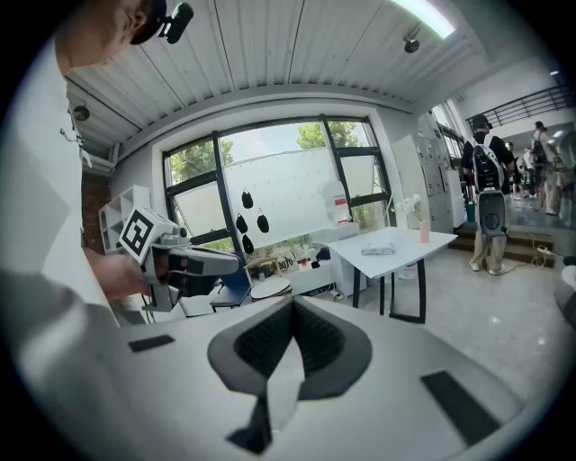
<question>Identify the one closer to the camera: point <212, 268> or point <331, 121>.</question>
<answer>point <212, 268></answer>
<question>Point <377, 185>: more than 1 m from the lens or not?</question>
<answer>Yes.</answer>
<question>Depth estimate for point <259, 171>, please. (Unit: m) Number only.</question>
<answer>1.86</answer>
<question>what depth is point <200, 138> at
(Unit: m) Number only.</question>
<answer>1.66</answer>
<question>is point <310, 241> behind point <224, 236> depth-wise</question>
<answer>Yes.</answer>
<question>What's the as-the-crow-flies distance from point <377, 185> to point <224, 236>, in m? Number only.</question>
<answer>2.74</answer>
